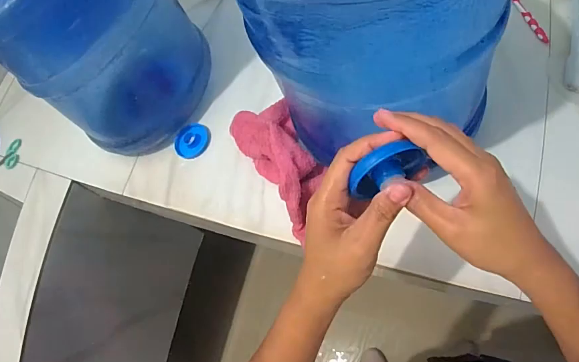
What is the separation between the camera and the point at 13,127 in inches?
31.67

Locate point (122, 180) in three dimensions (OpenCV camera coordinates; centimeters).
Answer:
(-28.0, -0.5, 65.0)

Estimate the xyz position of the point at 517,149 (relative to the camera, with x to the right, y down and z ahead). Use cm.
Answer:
(30.1, -4.8, 49.0)

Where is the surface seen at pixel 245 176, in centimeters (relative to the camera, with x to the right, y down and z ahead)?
(-6.2, -0.7, 57.3)

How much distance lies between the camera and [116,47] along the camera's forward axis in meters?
0.463

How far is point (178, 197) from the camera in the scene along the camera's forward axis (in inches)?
23.55

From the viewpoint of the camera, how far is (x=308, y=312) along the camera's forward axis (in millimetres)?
299

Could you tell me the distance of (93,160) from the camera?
0.681 meters

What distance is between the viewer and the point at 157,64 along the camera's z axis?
23.76 inches

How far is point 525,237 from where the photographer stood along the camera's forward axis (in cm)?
22.9

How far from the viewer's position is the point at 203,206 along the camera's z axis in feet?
1.889

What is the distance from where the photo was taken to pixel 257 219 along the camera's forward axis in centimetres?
54.7
